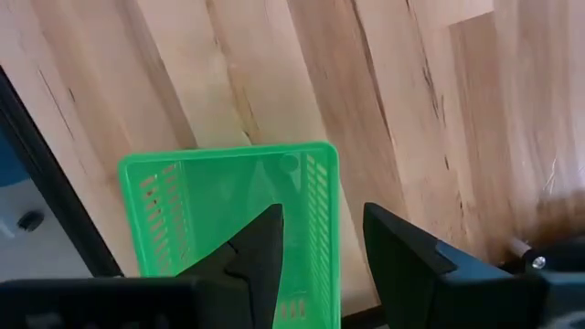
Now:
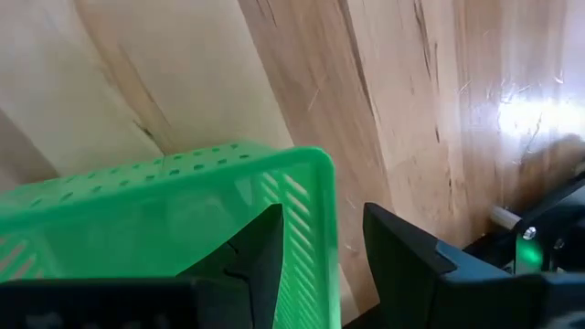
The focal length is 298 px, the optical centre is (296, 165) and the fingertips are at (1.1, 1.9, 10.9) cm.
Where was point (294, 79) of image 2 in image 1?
[336, 113]
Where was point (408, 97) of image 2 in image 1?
[420, 131]
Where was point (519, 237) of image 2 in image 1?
[528, 264]
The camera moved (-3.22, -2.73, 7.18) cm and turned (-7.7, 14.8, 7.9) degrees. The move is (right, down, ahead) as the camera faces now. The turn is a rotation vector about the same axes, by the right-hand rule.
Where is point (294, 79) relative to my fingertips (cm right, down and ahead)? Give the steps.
Same point in image 1: (336, 113)
Lens distortion: small
Without the rotation = (336, 113) rotated by (7.7, -14.8, -7.9) degrees = (248, 70)
Disparity in x = 248 − 294 = -46 px
Pixels from centre = 248 − 296 = -48 px
Depth = (focal length × move right − pixels from centre × move ahead) / disparity = (298 × (-3.22) − (-48) × 7.18) / (-46) = (-959.56 − (-344.64)) / (-46) = -614.92 / (-46) = 13.4 cm
Right of the camera = (x − centre x) × depth / focal length = (294 − 296) × 13.4 / 298 = -0.1 cm
Down from the camera = (y − centre y) × depth / focal length = (79 − 165) × 13.4 / 298 = -3.9 cm
From the fingertips = (right, down, depth) − fingertips = (-0.1, -3.9, 13.4) − (1.1, 1.9, 10.9) = (-1.2, -5.8, 2.5) cm
Would the fingertips close on that exact spot? no
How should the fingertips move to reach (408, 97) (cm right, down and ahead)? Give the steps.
Same point in image 1: (420, 131)
Lens distortion: small
Without the rotation = (420, 131) rotated by (7.7, -14.8, -7.9) degrees = (331, 82)
Disparity in x = 331 − 408 = -77 px
Pixels from centre = 331 − 296 = 35 px
Depth = (focal length × move right − pixels from centre × move ahead) / disparity = (298 × (-3.22) − 35 × 7.18) / (-77) = (-959.56 − 251.3) / (-77) = -1210.86 / (-77) = 15.7 cm
Right of the camera = (x − centre x) × depth / focal length = (408 − 296) × 15.7 / 298 = 5.9 cm
Down from the camera = (y − centre y) × depth / focal length = (97 − 165) × 15.7 / 298 = -3.6 cm
From the fingertips = (right, down, depth) − fingertips = (5.9, -3.6, 15.7) − (1.1, 1.9, 10.9) = (4.8, -5.5, 4.8) cm
Would the fingertips close on that exact spot? no
